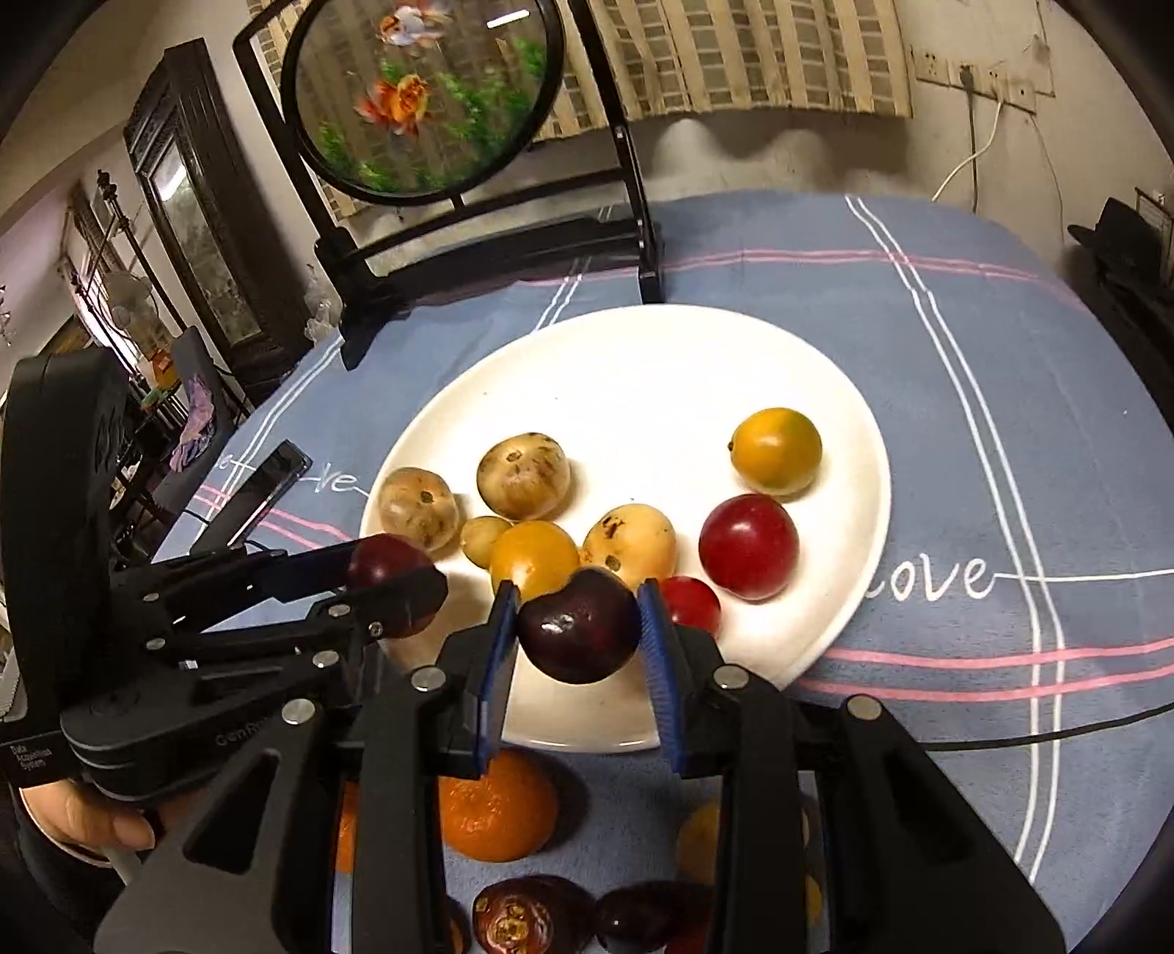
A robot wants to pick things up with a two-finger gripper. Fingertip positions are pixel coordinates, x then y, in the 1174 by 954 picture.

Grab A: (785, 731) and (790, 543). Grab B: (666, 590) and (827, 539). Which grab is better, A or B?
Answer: B

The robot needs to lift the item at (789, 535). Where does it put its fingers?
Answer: [[676, 566], [822, 564]]

